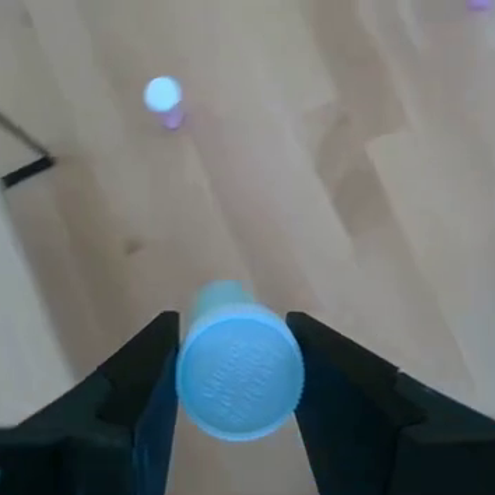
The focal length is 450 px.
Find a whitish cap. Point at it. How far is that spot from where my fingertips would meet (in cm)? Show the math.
Where the fingertips would meet: at (237, 325), depth ≈ 10.9 cm
Whitish cap: at (238, 376), depth ≈ 8.4 cm
Ahead = object depth - fingertip depth = 8.4 - 10.9 = -2.5 cm
Right of the fingertips ≈ -0.2 cm
Down from the fingertips ≈ 0.5 cm
Total distance = √(ahead² + right² + down²) = √((-2.5)² + (-0.2)² + 0.5²) = 2.6 cm
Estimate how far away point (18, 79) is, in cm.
43.3
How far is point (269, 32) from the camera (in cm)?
41.3
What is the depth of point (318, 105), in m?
0.405
